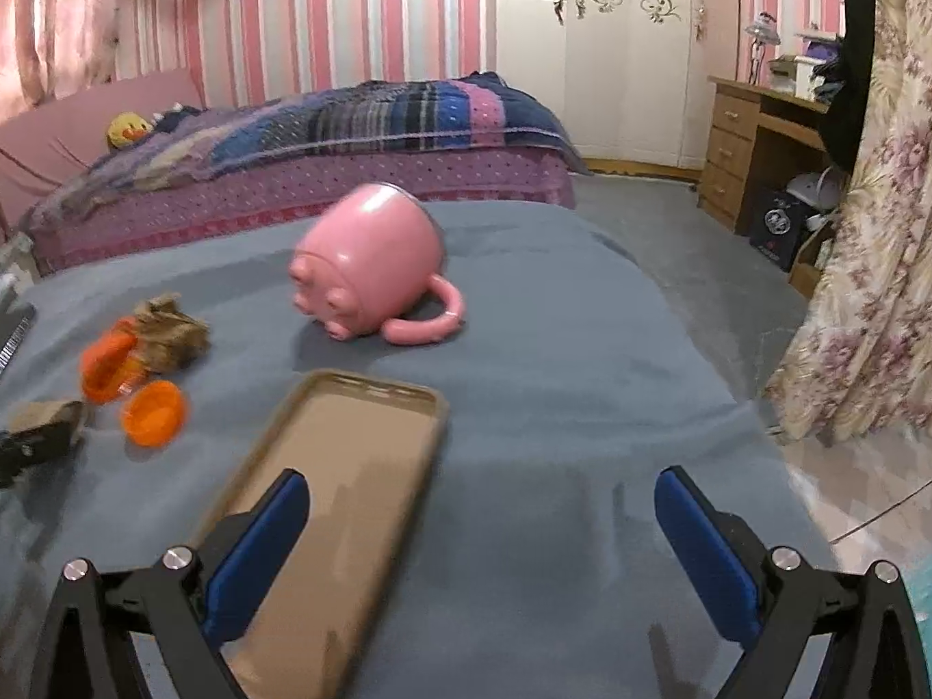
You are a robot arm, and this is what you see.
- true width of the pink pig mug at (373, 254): 93 mm
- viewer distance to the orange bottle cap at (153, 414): 177 mm
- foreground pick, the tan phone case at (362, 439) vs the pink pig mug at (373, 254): the tan phone case
